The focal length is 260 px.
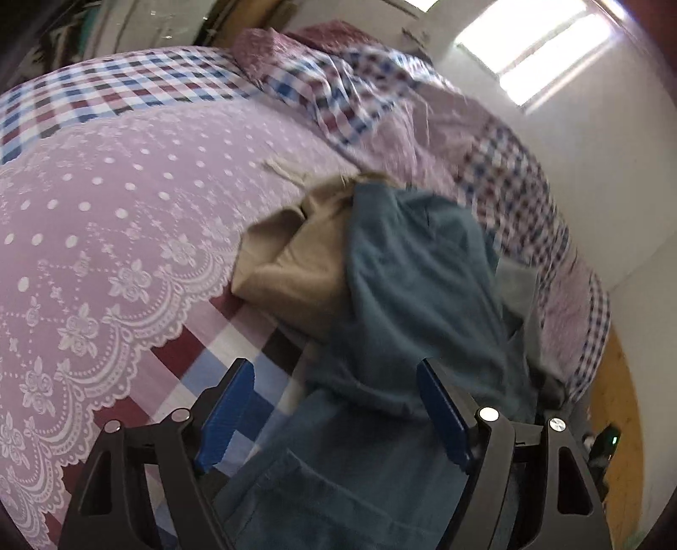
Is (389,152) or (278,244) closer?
(278,244)

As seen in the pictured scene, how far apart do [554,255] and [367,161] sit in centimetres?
78.6

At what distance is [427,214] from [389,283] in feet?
0.339

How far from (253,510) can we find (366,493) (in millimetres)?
68

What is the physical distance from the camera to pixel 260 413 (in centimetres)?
12.7

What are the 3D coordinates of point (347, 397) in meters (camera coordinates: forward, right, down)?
(0.142, 0.008, 0.060)

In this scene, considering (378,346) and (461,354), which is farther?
(461,354)

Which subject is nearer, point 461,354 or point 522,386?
point 461,354

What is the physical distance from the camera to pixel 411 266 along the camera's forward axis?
0.674ft

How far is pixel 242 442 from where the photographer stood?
0.370 ft

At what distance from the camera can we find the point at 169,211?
0.510 feet

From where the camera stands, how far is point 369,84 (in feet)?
1.531

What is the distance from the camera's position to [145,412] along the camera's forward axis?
90 mm

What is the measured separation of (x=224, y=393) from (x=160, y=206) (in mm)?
148

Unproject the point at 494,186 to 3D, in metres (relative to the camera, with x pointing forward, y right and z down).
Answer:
(0.546, 0.423, -0.279)

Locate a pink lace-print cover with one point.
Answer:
(105,211)

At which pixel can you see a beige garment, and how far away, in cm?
[287, 270], 16.9 cm

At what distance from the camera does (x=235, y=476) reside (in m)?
0.098

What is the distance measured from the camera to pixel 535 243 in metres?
0.626
